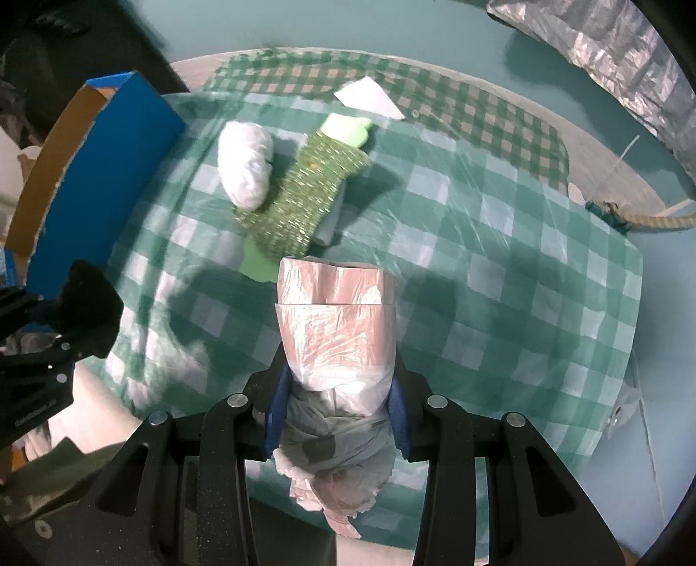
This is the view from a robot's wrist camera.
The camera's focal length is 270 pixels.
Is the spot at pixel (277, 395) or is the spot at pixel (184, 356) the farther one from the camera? spot at pixel (184, 356)
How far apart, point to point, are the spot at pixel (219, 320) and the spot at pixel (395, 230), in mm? 167
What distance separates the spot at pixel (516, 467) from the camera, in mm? 47
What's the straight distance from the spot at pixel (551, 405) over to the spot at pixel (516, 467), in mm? 212
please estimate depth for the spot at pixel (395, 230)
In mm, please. 215
